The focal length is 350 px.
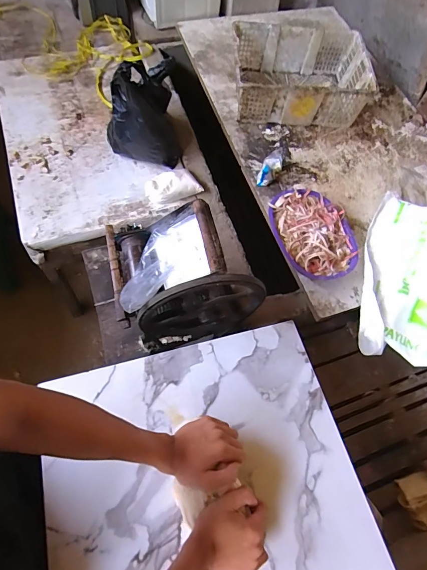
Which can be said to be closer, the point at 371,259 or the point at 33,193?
the point at 371,259

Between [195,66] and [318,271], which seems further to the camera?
[195,66]

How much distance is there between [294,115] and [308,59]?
0.323m

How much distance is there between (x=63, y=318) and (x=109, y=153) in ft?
2.373

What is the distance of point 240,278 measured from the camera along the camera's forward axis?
61.4 cm

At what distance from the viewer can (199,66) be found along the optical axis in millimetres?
1399

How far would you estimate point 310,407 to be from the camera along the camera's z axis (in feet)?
2.091

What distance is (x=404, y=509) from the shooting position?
903mm

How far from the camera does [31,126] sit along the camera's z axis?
1.205 m

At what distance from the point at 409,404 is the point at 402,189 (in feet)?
2.284

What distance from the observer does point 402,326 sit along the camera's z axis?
2.918 ft

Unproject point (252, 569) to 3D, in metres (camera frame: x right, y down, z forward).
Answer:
(0.053, 0.384, 0.471)

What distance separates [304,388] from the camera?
651mm

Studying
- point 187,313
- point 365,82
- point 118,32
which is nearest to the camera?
point 187,313

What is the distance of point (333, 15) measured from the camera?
1671mm

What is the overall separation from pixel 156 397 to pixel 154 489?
0.141 metres

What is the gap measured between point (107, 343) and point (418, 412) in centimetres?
92.6

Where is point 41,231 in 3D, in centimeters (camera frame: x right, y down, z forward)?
(-50.0, -15.4, 101.6)

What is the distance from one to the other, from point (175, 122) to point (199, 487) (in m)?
1.115

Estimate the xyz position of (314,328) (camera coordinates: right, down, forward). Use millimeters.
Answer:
(326, 140, 1124)

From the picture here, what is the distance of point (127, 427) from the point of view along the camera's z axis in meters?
0.464

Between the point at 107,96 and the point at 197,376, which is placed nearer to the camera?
the point at 197,376

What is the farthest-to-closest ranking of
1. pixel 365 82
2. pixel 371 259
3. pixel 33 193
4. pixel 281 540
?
pixel 365 82, pixel 33 193, pixel 371 259, pixel 281 540
